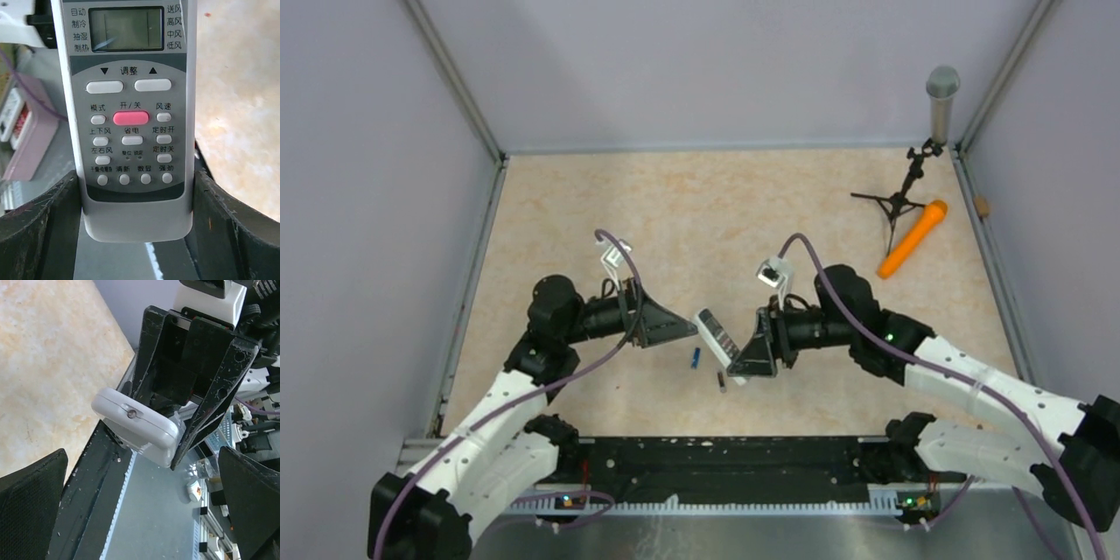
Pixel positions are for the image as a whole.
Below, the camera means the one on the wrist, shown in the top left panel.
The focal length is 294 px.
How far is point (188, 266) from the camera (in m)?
0.337
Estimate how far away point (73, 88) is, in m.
0.116
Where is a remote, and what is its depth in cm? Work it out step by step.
Location: (131, 101)
Opposite edges: (67, 107), (194, 107)
Span in pixels = 194 - 67 = 127 px
Real span ≈ 5.2 cm
Distance from the camera = focal length * real span / span in pixels = 294 * 5.2 / 127 = 12.0 cm
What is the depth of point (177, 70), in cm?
11.3
